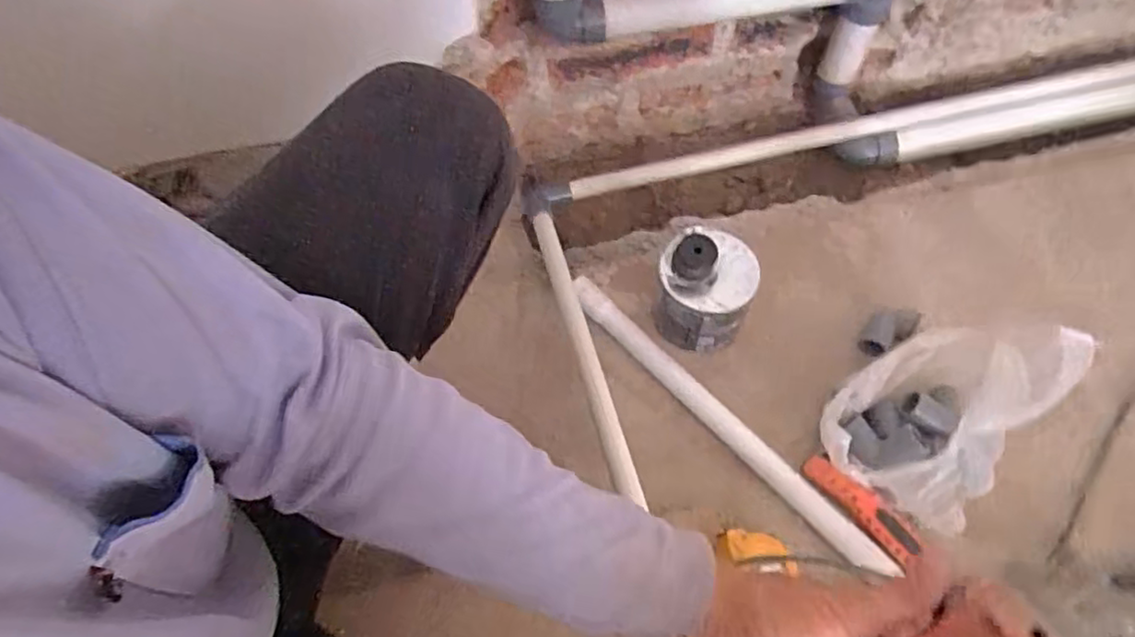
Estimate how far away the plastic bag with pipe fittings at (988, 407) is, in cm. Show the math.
Opposite edges: (1077, 329), (921, 524)
Real size: about 22.5 cm
Size in the image = sqrt((1077 - 921)^2 + (524 - 329)^2) = 250 px
Focal length: about 680 px
Distance from the camera = focal length * real size / size in the image = 680 * 22.5 / 250 = 61.2 cm
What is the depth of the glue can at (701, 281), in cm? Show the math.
Opposite edges: (702, 225), (702, 352)
Real size: about 12.8 cm
Size in the image = 352 - 225 = 127 px
Distance from the camera = focal length * real size / size in the image = 680 * 12.8 / 127 = 68.5 cm
